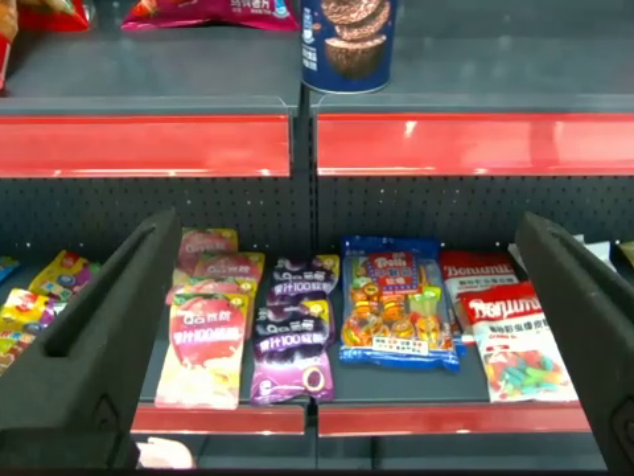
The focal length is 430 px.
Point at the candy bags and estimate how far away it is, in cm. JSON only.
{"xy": [399, 317], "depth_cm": 62.1}
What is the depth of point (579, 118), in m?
0.276
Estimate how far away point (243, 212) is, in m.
0.710
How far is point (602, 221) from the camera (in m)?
0.744
